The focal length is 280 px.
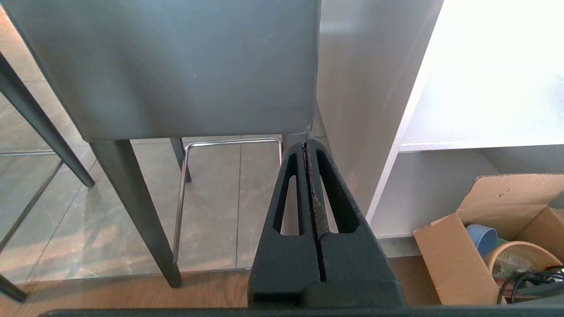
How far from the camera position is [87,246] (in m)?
0.897

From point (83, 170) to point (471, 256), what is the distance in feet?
4.072

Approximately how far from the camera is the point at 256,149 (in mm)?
1230

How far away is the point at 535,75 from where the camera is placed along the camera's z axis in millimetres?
771

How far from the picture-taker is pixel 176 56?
0.372 m

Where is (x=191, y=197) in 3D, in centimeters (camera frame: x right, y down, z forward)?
(-34.8, 14.1, 104.9)

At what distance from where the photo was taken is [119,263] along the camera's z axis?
861 mm

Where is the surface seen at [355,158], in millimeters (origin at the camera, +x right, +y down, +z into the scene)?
(198, -2, 792)

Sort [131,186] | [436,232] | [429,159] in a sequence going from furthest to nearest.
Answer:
1. [429,159]
2. [436,232]
3. [131,186]

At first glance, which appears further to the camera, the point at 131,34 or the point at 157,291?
the point at 157,291

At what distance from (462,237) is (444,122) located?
0.296 metres

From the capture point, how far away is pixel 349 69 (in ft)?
2.657

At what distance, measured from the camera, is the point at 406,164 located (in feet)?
3.320

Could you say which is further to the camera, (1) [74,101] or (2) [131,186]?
(2) [131,186]

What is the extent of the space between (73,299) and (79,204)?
359 millimetres

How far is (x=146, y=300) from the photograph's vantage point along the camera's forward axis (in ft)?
2.583

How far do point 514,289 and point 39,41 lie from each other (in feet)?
3.277

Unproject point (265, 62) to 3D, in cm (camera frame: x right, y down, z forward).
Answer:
(-2.7, -13.3, 38.8)

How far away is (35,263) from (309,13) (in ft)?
3.500

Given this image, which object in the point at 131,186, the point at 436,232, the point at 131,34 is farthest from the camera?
the point at 436,232

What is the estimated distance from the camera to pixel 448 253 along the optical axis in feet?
2.282

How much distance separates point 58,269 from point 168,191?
396 millimetres

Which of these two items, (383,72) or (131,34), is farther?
(383,72)
